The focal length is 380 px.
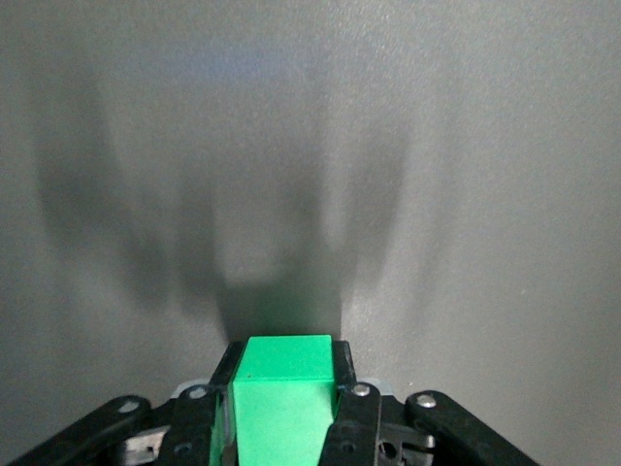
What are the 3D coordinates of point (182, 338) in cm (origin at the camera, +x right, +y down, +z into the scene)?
(-5.7, 4.4, 16.4)

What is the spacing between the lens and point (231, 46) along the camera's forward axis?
13.1 cm

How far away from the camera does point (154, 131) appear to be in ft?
0.451

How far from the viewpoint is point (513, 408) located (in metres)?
0.189

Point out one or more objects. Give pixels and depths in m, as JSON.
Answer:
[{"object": "green cube", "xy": [286, 393], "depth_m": 0.127}]

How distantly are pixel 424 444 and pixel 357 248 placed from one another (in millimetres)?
77

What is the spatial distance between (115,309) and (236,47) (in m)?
0.115

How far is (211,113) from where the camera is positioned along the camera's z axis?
0.450 ft

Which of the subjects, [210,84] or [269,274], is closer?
[210,84]

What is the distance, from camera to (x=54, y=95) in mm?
132

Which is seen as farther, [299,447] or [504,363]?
[504,363]

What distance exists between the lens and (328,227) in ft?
0.504

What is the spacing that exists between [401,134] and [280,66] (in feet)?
0.169

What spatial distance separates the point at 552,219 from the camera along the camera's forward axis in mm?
160

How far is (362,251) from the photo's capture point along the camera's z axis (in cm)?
15.8

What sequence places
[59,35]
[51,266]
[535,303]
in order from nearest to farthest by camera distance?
[59,35]
[51,266]
[535,303]

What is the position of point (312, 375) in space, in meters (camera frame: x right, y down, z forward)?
(0.000, 0.047, 0.129)

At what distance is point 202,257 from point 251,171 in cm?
4.1
